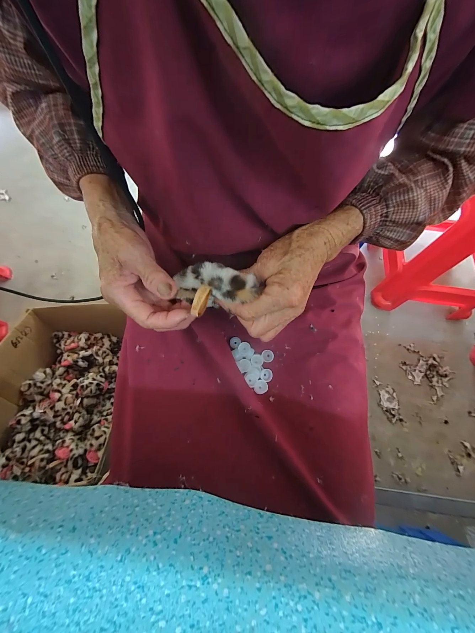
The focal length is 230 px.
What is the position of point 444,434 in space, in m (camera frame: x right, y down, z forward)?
(0.742, 0.424, 0.813)

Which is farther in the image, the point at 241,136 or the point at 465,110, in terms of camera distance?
the point at 465,110

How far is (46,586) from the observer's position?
0.11 meters

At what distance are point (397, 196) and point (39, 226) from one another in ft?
4.97

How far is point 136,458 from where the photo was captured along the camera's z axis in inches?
9.78

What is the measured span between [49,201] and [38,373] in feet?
3.31

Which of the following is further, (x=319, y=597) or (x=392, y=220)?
(x=392, y=220)

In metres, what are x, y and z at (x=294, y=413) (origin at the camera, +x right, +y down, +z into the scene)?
(0.070, 0.119, 0.279)

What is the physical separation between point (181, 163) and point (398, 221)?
0.21m

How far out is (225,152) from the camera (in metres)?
0.16

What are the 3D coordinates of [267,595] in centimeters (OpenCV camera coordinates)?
(1.4, 13.1, 10.6)

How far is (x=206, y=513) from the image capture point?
0.13m

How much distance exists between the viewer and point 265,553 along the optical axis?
119 millimetres

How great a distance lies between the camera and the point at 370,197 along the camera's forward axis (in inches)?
8.76

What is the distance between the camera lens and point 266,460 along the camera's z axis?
10.13 inches

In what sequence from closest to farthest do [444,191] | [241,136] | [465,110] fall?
[241,136]
[465,110]
[444,191]

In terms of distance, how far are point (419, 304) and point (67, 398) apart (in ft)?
4.52

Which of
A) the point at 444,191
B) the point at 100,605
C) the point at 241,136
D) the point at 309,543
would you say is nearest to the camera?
the point at 100,605

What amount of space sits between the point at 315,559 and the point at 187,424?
17.7 cm

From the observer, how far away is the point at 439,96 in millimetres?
170

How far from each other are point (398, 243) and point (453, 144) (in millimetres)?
89

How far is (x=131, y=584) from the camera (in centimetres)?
10.8

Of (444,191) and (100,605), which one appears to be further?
(444,191)
